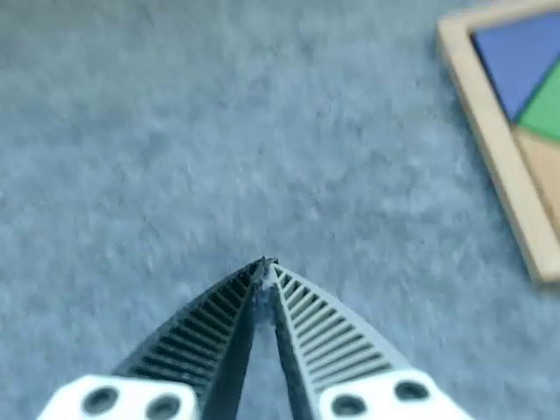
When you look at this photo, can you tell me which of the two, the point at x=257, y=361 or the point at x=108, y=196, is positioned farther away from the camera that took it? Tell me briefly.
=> The point at x=108, y=196 is the farther one.
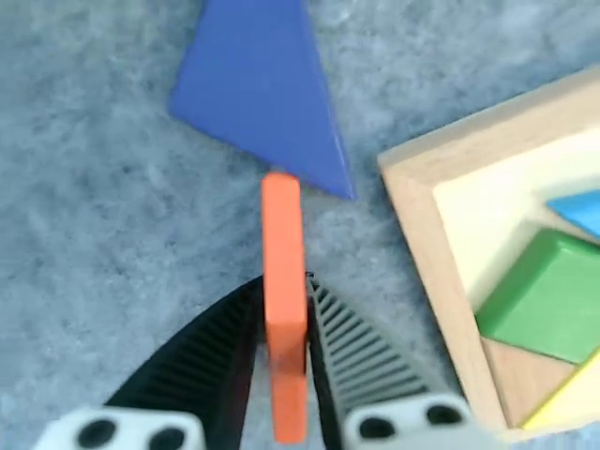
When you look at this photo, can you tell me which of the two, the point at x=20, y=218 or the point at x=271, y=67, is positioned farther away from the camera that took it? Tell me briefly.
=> The point at x=20, y=218 is the farther one.
